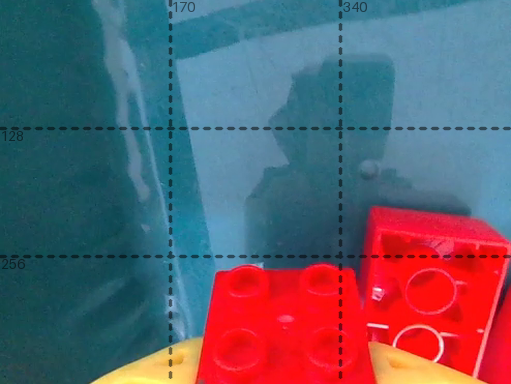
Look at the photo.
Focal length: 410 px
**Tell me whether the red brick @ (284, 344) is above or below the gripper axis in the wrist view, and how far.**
up by 17 mm

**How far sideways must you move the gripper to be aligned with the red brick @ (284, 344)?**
left by 2 mm

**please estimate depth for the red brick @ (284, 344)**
76 mm

